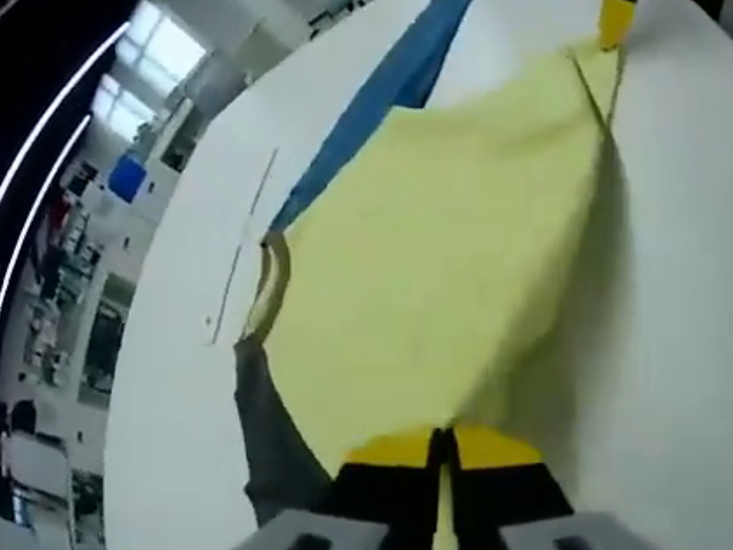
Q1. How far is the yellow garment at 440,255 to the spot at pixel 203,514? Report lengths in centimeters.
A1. Close to 37.6 cm.

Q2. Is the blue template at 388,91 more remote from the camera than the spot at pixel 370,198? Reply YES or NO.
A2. YES.

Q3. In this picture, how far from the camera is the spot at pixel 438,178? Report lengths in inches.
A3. It's roughly 10.6 in from the lens.

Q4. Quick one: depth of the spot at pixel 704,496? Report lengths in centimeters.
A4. Roughly 8.9 cm.

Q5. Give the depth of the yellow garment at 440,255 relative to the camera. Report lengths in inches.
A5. 9.4 in.

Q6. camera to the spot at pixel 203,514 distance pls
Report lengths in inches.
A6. Estimated at 12.5 in.

